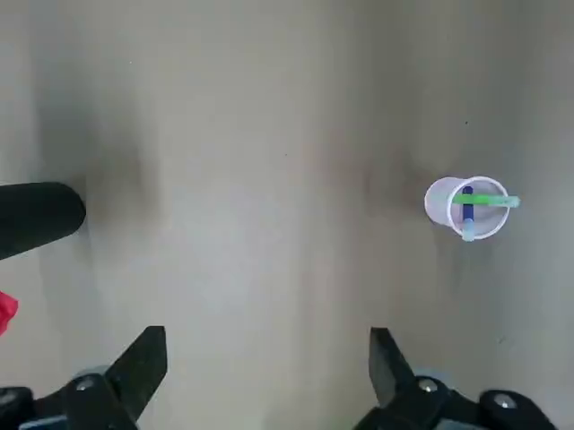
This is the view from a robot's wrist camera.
1. dist the pink cup at x=439, y=201 to point x=532, y=55, in centimetres?
about 28.3 centimeters
2. Work out how far point x=552, y=382 is from the camera's viewpoint. Report lengths in centimetres.
about 64.5 centimeters
3. How far away from the viewer does point x=366, y=273 sit, in centimetres?
about 60.9 centimeters
4. Need depth of point x=532, y=55 from the camera. Report lengths in centimetres.
about 55.0 centimeters
5. Camera-to-pink cup at x=439, y=201 range, in centimetres?
about 53.1 centimeters
6. Quick one: depth of point x=248, y=49, in centimetres?
about 54.8 centimeters
7. For this image, determine the depth of point x=388, y=92. Report lengths in centimetres.
about 55.9 centimeters
